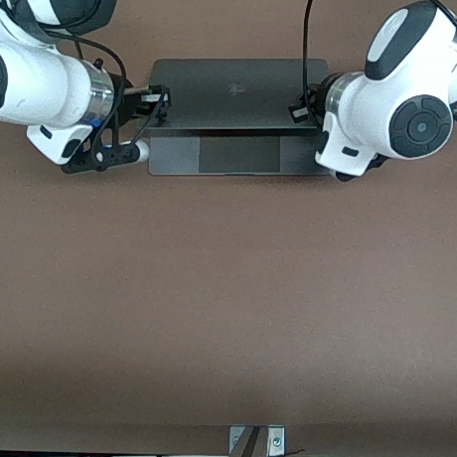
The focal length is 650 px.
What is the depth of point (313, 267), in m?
1.043
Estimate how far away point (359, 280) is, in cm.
103.6
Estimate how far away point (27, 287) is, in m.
1.031
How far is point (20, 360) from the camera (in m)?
0.995
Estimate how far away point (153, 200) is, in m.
1.078
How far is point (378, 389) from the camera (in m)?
0.984
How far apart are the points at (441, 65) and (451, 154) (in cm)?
46.1
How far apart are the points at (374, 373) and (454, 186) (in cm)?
33.3
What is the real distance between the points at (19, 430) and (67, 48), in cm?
63.5
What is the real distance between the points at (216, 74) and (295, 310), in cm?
41.1
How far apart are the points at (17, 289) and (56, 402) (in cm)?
18.6
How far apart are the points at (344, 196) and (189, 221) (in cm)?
26.1
